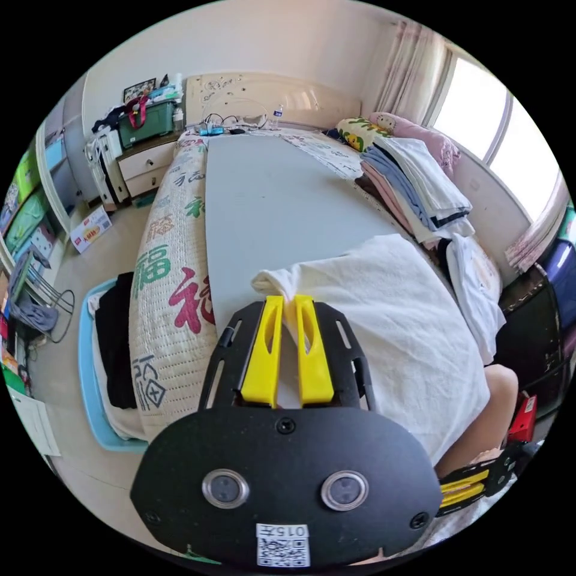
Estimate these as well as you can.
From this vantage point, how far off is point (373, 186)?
42.9 centimetres
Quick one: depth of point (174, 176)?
38.9 centimetres
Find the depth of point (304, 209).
30.7 centimetres
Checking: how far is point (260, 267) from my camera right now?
21.8 centimetres
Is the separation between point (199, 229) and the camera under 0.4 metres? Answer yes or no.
yes
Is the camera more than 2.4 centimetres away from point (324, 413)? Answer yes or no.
yes
